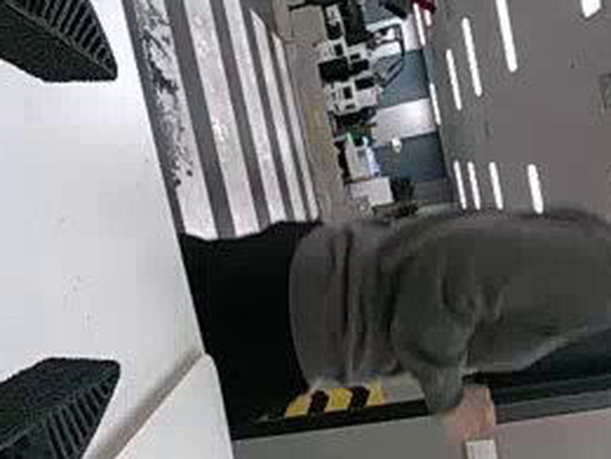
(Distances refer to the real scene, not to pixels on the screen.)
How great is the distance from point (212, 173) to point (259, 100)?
1.723 metres

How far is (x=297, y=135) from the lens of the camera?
6.083 m

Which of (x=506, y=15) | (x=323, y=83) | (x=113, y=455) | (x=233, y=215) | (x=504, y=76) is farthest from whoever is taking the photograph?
(x=323, y=83)

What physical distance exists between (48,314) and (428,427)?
2.167 metres

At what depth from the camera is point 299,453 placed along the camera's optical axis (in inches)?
93.85

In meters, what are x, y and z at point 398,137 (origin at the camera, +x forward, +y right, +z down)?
(10.945, 1.991, -1.976)

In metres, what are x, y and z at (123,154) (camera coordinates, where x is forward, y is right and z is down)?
(0.566, -0.203, -0.084)

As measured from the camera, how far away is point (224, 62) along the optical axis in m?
3.691

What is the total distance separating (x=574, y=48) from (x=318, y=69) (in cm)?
469.6

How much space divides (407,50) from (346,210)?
18.343 feet

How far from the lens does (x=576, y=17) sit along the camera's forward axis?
13.177ft

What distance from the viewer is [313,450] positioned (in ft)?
7.779

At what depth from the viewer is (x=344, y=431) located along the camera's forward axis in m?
2.343

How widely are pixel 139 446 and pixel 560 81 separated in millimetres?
5091

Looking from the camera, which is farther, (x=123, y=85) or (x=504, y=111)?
(x=504, y=111)

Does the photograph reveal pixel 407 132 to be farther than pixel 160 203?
Yes

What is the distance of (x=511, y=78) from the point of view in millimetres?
6291

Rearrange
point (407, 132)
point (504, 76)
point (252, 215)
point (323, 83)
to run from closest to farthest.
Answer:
point (252, 215) < point (504, 76) < point (323, 83) < point (407, 132)

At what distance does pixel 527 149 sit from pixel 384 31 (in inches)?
223.80

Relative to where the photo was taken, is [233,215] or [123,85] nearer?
[123,85]

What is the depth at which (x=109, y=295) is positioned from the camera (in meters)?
0.491

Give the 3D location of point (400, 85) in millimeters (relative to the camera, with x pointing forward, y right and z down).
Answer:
(11025, 2065, -3123)

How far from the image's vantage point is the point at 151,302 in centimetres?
56.5
